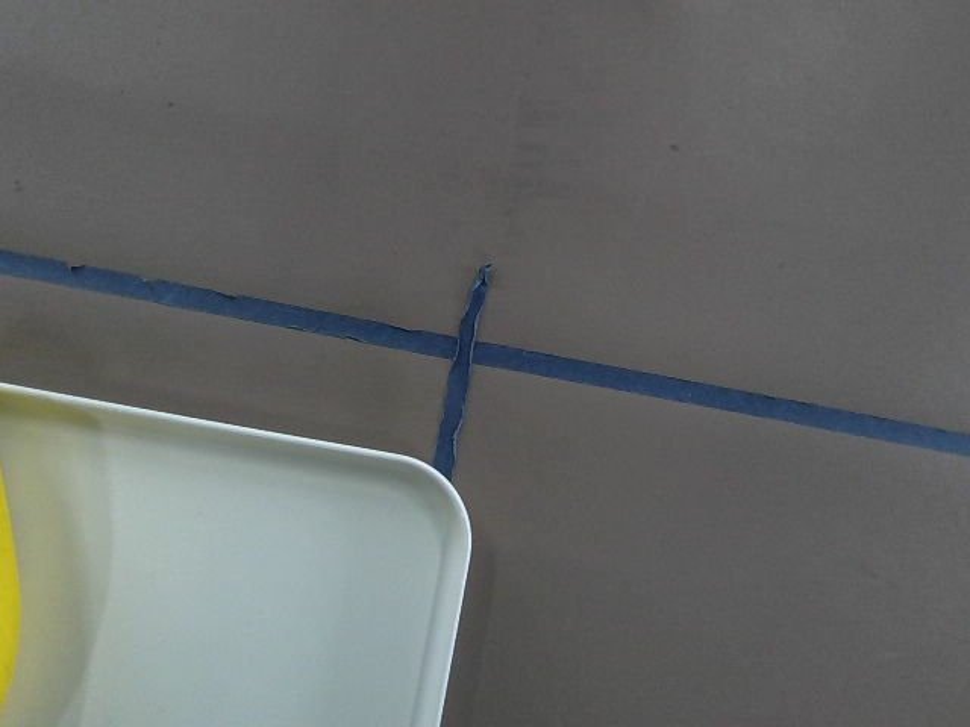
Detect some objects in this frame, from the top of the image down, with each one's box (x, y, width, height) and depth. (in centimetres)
- white plastic tray: [0, 385, 470, 342]; 27.9 cm
- yellow object: [0, 473, 21, 231]; 26.3 cm

